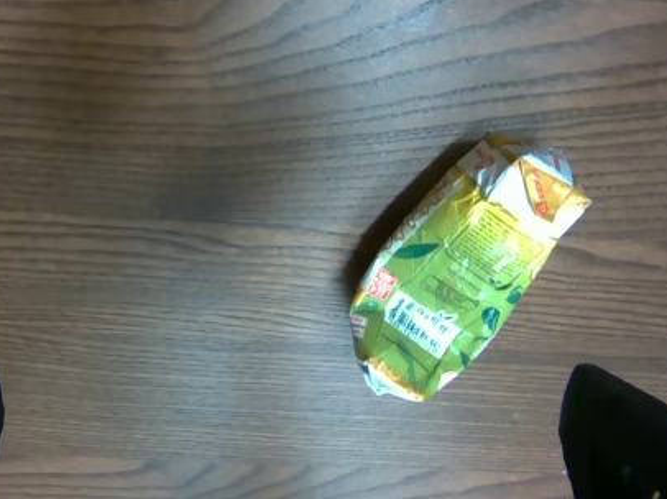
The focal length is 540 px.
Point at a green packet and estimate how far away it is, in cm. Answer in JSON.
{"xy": [447, 278], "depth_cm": 24.8}
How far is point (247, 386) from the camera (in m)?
0.321
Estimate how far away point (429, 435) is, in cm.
33.3
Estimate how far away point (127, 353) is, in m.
0.313
